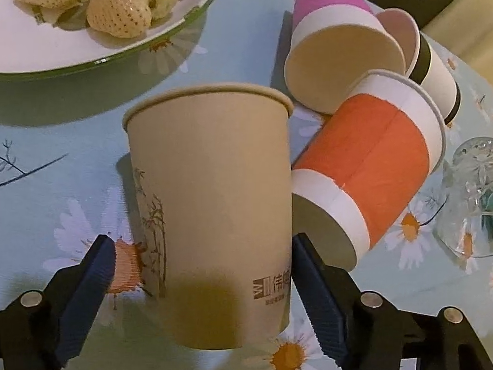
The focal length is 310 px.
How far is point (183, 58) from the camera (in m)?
0.177
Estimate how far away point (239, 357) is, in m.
0.129
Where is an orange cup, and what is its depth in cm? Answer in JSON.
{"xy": [371, 158], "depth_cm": 11.8}
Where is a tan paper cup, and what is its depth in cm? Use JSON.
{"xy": [210, 155], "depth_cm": 9.3}
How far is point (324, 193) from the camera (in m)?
0.114
